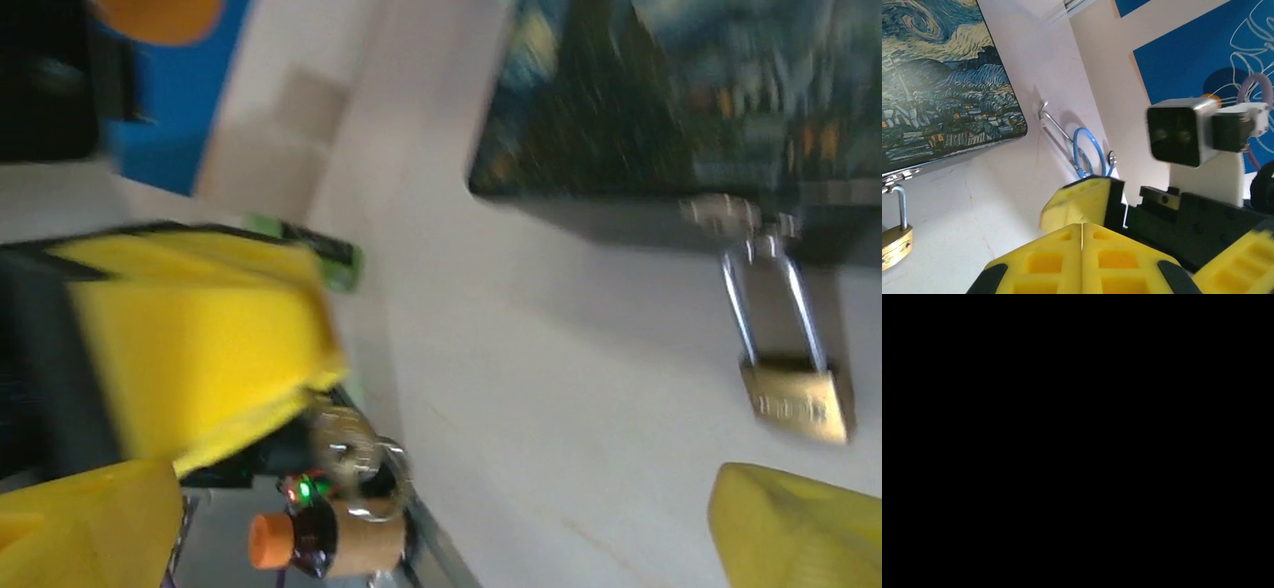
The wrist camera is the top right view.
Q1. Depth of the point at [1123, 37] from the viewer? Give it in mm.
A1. It's 720 mm away.

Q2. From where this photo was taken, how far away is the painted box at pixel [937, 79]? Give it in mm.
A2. It's roughly 173 mm from the lens.

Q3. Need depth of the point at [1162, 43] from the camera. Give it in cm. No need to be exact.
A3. I'd say 67 cm.

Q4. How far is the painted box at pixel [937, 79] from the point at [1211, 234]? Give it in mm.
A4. Approximately 211 mm.

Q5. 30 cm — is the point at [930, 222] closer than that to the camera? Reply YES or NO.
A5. YES

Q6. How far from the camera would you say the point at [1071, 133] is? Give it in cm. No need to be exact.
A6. It's 50 cm away.

